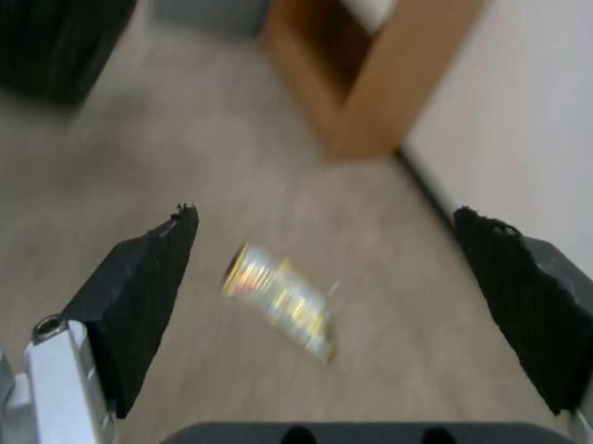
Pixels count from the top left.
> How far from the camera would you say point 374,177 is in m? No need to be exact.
Depth: 0.93 m.
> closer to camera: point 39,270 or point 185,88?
It's point 39,270.
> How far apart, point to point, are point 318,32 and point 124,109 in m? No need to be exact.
That's roughly 0.68 m.
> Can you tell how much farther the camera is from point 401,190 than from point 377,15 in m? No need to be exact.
Roughly 0.31 m farther from the camera.
